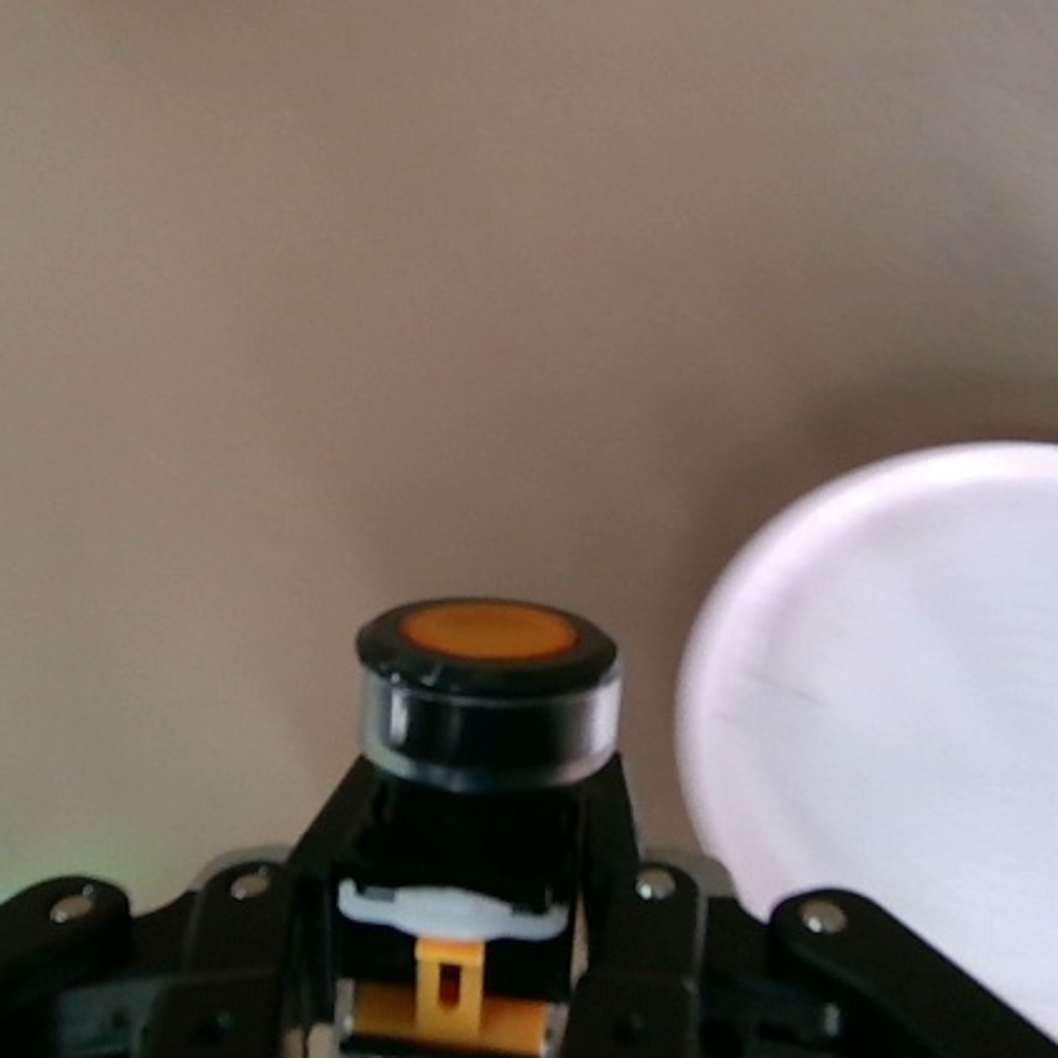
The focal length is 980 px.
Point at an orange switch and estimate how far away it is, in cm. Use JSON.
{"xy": [483, 719], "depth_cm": 11.4}
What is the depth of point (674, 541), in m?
0.311
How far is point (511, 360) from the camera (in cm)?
32.6
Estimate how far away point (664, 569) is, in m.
0.314
